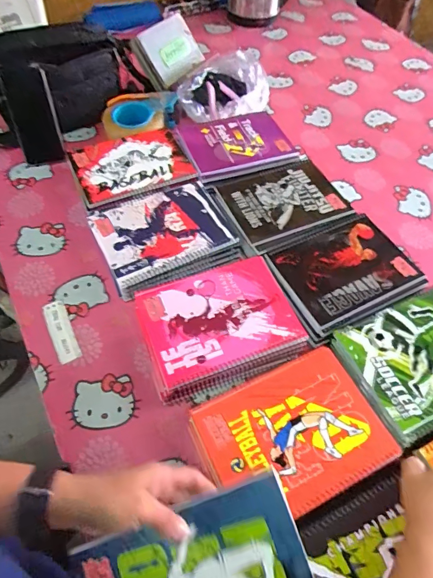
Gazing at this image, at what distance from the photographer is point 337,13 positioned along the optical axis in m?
1.23

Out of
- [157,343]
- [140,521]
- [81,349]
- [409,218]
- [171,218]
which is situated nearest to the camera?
[140,521]

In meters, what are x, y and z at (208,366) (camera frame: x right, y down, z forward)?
(-0.010, 0.099, 0.504)

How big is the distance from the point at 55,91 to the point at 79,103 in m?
0.06

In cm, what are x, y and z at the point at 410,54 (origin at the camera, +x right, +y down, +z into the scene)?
(54.8, -66.3, 109.8)

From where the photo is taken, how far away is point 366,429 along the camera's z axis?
0.46 m

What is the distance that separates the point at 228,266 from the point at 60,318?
0.27m

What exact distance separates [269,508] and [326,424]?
0.13 m

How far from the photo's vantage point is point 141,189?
68.6cm

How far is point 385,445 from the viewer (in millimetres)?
451

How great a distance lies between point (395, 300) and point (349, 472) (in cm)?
25.5

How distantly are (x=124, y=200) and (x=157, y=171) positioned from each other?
9.1 cm

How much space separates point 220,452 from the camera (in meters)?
0.45

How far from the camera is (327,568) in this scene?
1.274 ft

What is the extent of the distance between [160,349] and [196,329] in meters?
0.05

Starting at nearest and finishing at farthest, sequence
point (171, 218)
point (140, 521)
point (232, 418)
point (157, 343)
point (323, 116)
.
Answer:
point (140, 521)
point (232, 418)
point (157, 343)
point (171, 218)
point (323, 116)

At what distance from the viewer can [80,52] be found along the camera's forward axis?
0.76 meters

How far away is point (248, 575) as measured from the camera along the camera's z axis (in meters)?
0.35

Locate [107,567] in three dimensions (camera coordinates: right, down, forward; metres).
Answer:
(-0.097, 0.248, 0.352)

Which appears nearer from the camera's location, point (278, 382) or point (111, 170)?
point (278, 382)

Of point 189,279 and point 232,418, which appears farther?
point 189,279

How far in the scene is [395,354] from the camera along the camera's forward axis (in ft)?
1.69
